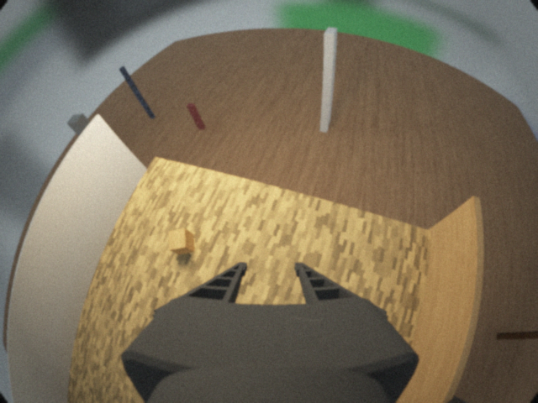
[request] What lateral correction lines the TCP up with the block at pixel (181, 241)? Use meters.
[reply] 0.205 meters to the left.
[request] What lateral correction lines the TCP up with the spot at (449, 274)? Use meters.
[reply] 0.356 meters to the right.
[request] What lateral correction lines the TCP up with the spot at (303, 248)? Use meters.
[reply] 0.071 meters to the right.
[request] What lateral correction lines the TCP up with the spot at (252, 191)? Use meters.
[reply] 0.047 meters to the left.
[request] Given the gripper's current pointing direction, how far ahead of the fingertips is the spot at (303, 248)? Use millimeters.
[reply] 274 millimeters.
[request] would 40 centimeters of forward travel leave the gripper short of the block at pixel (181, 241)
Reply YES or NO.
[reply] NO.
